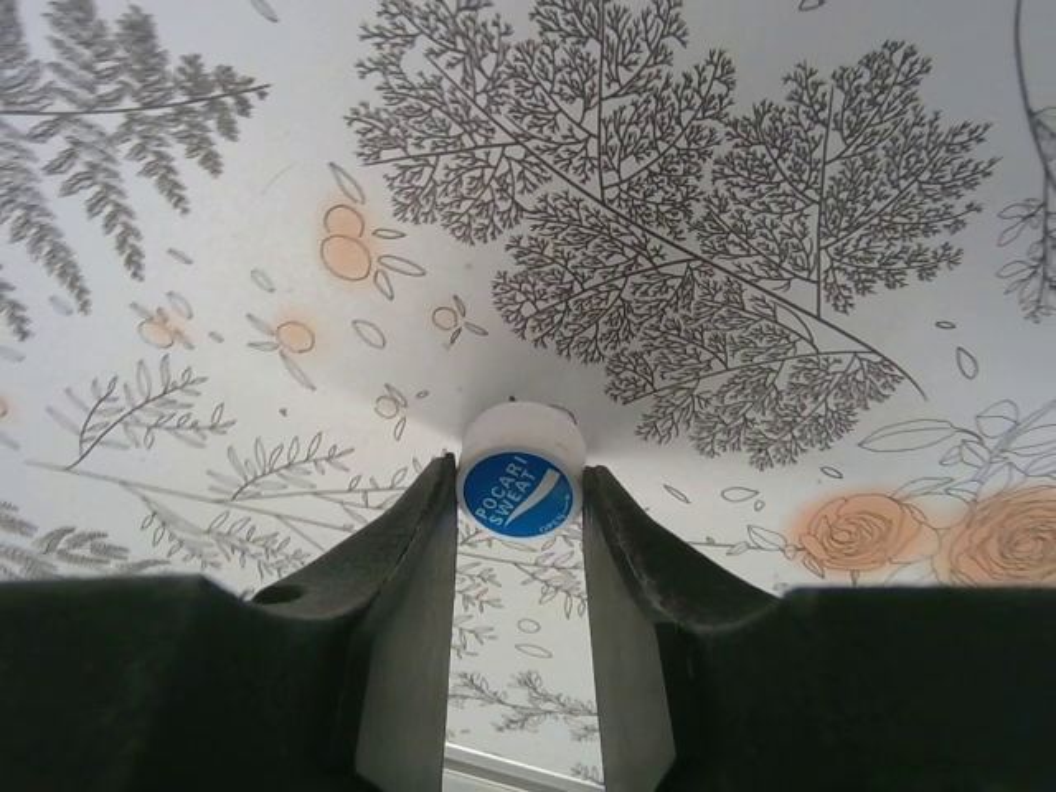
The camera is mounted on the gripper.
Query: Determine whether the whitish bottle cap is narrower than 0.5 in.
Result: nope
